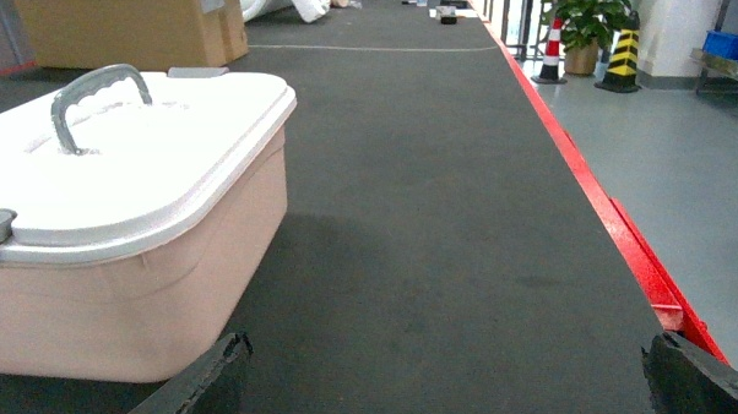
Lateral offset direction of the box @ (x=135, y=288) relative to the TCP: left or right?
Left.
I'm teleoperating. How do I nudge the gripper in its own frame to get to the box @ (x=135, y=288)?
Left 0.170 metres, down 0.104 metres and forward 0.158 metres.
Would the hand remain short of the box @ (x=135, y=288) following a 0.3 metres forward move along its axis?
No.
